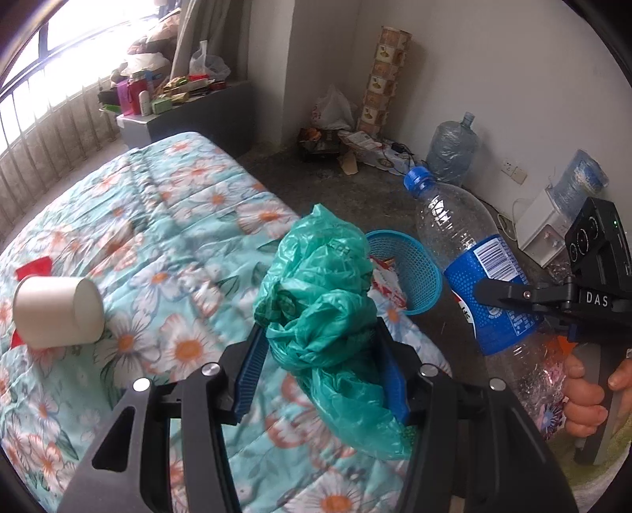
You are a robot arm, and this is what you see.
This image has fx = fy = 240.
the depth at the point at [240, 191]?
0.278 m
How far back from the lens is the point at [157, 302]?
0.171 m
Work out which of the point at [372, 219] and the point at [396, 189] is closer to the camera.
the point at [372, 219]
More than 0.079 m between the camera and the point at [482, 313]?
yes
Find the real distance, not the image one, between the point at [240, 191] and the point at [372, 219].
0.787 m
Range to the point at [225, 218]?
0.247 m
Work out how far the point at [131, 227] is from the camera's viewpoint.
0.212 m
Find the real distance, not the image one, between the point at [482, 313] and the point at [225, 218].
0.255 m
